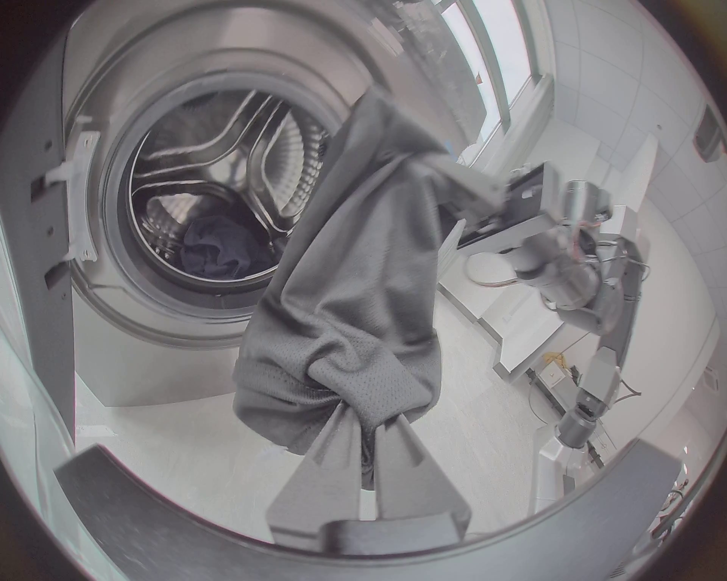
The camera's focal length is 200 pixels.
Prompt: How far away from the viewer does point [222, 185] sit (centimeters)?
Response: 35.1

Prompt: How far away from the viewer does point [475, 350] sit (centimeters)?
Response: 155.2

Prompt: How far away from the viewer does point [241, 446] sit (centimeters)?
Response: 33.9

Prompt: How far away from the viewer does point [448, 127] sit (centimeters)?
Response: 23.9

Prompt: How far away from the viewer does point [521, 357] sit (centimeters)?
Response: 136.9

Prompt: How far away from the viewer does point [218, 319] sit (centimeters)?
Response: 26.2

